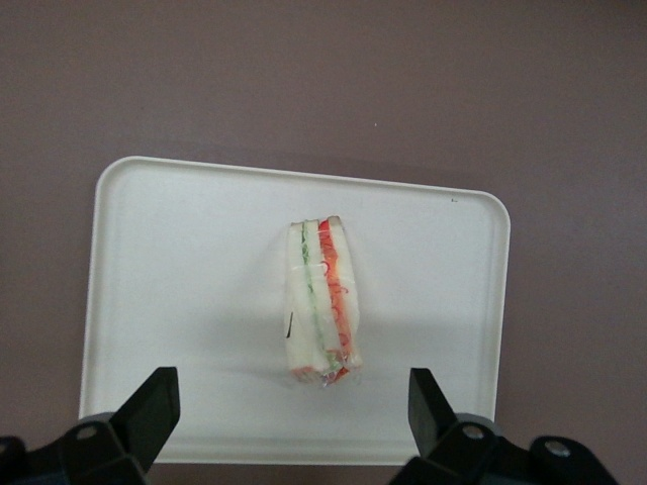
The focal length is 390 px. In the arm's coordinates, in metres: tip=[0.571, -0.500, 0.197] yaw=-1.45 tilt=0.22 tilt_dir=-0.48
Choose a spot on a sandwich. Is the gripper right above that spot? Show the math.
Sandwich: pixel (321, 303)
Spot straight below the gripper: (286, 313)
Gap right in the image ≈ 0.026 m
Gap up in the image ≈ 0.012 m
Image right, in the arm's axes = (cos(yaw), sin(yaw)) = (cos(-1.45), sin(-1.45)) = (0.121, -0.993)
Image up, in the arm's axes = (-sin(yaw), cos(yaw)) = (0.993, 0.121)
Move = gap right * image right + gap up * image up = 0.026 * (0.121, -0.993) + 0.012 * (0.993, 0.121) = (0.015, -0.024) m
New position = tip + move = (0.571, -0.500) + (0.015, -0.024) = (0.586, -0.524) m
Distance to move = sqrt(0.015^2 + (-0.024)^2) = 0.028 m
Lined up (within 0.02 m)? 0.028 >= 0.02, so no
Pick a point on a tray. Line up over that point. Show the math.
Tray: pixel (181, 263)
Spot straight below the gripper: (286, 313)
Gap right in the image ≈ -0.092 m
Gap up in the image ≈ 0.042 m
Image right, in the arm's axes = (cos(yaw), sin(yaw)) = (cos(-1.45), sin(-1.45)) = (0.121, -0.993)
Image up, in the arm's axes = (-sin(yaw), cos(yaw)) = (0.993, 0.121)
Move = gap right * image right + gap up * image up = -0.092 * (0.121, -0.993) + 0.042 * (0.993, 0.121) = (0.031, 0.096) m
New position = tip + move = (0.571, -0.500) + (0.031, 0.096) = (0.602, -0.404) m
Distance to move = sqrt(0.031^2 + 0.096^2) = 0.101 m
Already lined up (within 0.02 m)? 0.101 >= 0.02, so no
